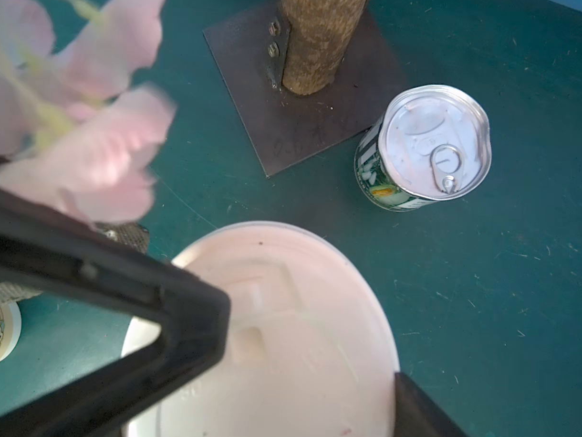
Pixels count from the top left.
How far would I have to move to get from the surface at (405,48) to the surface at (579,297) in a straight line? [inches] approx. 9 in
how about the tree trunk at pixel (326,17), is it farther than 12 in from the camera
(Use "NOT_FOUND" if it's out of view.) no
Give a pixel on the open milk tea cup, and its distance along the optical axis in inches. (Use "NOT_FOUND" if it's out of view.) NOT_FOUND
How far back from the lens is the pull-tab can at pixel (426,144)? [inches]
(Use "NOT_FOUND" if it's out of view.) approx. 9 in
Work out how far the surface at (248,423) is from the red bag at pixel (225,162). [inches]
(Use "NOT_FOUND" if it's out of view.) NOT_FOUND
